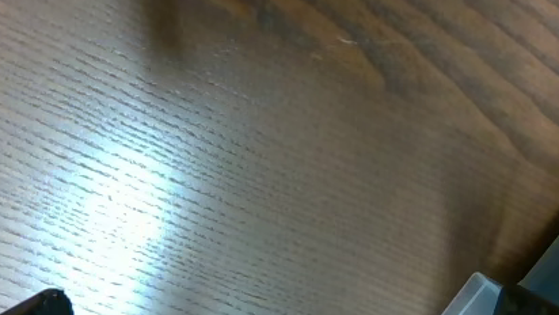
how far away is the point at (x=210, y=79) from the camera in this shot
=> roughly 17.2 centimeters
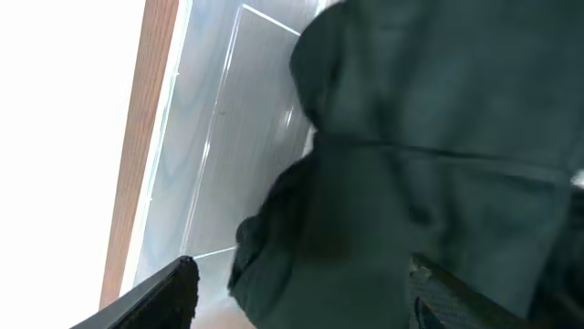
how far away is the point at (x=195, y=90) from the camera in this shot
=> roughly 18.1 centimeters
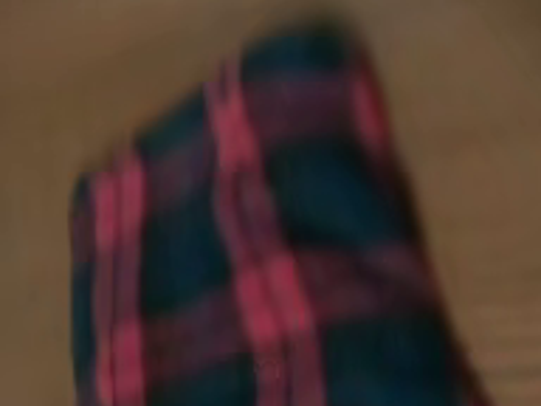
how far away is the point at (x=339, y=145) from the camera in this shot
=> roughly 37.2 centimeters
